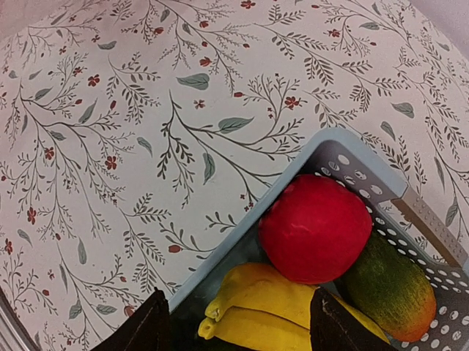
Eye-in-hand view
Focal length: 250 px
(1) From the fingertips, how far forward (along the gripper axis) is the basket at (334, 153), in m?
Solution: Something like 0.074 m.
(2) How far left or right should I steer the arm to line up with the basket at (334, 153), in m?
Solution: It's 0.060 m right.
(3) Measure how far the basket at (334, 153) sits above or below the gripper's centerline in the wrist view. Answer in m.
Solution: Should be 0.036 m up.
